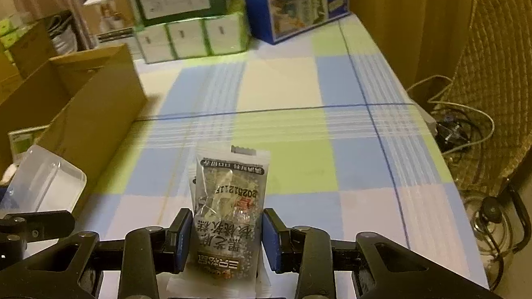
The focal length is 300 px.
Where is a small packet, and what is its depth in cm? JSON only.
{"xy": [230, 177], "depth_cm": 14.8}
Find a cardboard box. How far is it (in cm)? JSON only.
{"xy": [88, 95], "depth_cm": 41.8}
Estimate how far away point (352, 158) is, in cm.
39.5
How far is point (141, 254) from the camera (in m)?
0.080
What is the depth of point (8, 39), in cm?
128.5
